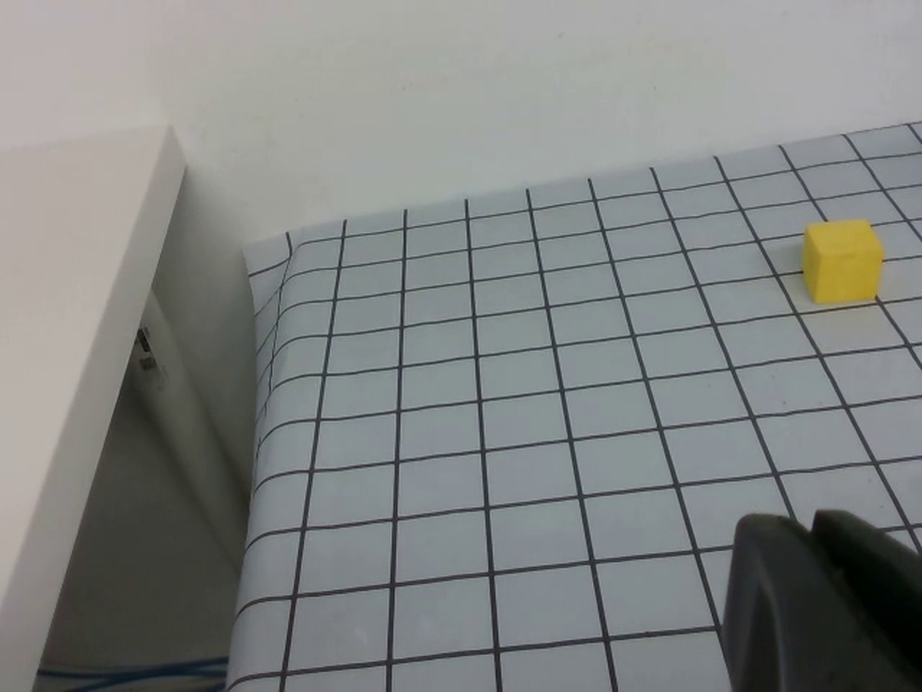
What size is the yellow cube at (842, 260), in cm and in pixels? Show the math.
Actual span ≈ 5.2 cm
Opposite edges: (842, 221), (842, 300)
Span in the image = 300 - 221 = 79 px
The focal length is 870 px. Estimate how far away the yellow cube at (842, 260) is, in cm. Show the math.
Depth = focal length · actual span / span in the image = 870 · 5.2 / 79 = 57.3 cm
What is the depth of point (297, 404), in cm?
58.5
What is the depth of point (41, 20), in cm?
62.4
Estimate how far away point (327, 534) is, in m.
0.491
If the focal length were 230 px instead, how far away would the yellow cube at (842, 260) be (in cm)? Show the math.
Depth = focal length · actual span / span in the image = 230 · 5.2 / 79 = 15.1 cm
